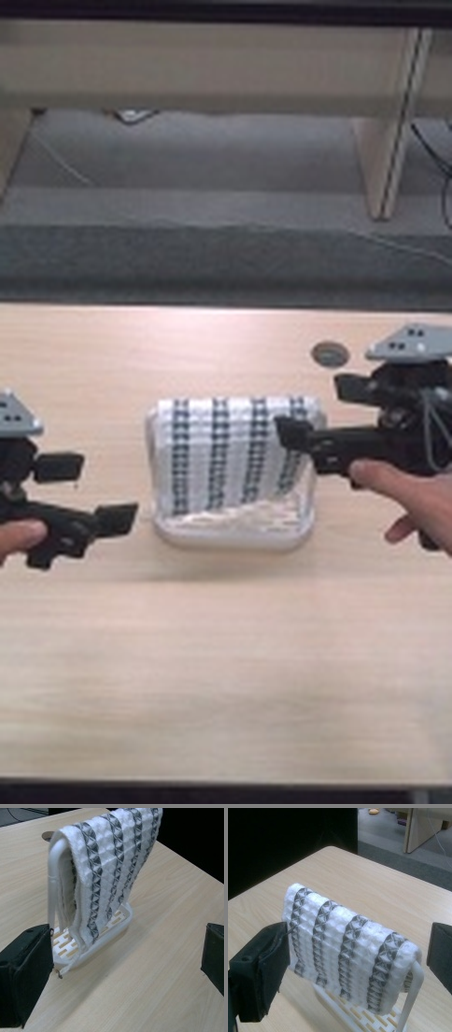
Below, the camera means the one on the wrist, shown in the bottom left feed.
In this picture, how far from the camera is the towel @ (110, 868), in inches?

7.3 inches

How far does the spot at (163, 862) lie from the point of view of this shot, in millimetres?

515 millimetres

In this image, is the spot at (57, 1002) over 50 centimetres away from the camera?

Nope

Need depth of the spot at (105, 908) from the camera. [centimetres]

22.3 centimetres

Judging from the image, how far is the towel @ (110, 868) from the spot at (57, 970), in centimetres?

17.0 centimetres

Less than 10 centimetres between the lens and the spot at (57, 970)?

Nope

